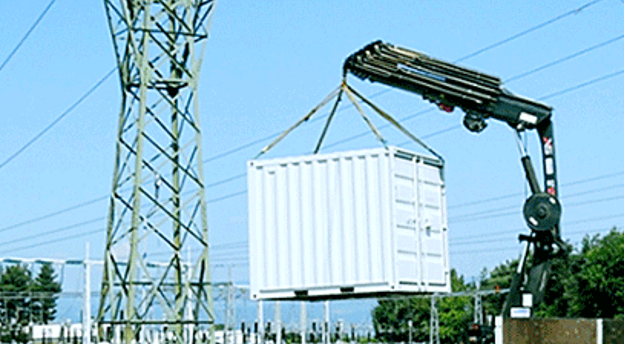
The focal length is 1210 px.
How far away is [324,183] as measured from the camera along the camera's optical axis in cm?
1716

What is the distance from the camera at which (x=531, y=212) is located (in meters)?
18.3

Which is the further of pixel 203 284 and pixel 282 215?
pixel 203 284

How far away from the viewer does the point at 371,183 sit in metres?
16.7

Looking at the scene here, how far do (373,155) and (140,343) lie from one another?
984cm

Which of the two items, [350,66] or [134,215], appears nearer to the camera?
[350,66]

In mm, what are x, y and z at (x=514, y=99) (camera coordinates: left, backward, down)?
(-3131, -18646, -1133)

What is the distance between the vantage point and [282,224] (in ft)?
57.4

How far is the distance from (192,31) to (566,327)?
11.8 metres

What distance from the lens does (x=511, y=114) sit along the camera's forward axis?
18639mm

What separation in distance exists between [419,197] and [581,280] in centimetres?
2762

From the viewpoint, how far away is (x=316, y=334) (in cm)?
7915

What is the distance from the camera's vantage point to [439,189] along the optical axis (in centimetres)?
1738

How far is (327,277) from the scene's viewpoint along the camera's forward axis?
16985 mm

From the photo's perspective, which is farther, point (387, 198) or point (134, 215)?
point (134, 215)

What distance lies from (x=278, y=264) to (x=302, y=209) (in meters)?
0.87

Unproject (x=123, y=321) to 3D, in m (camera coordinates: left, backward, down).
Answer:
(3.71, -24.26, 2.96)

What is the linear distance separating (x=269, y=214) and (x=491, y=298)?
51.1 meters

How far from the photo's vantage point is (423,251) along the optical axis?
1696 centimetres

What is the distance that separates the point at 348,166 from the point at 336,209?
24.5 inches

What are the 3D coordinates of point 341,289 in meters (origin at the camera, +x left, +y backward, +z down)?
(-0.40, -16.85, 1.63)
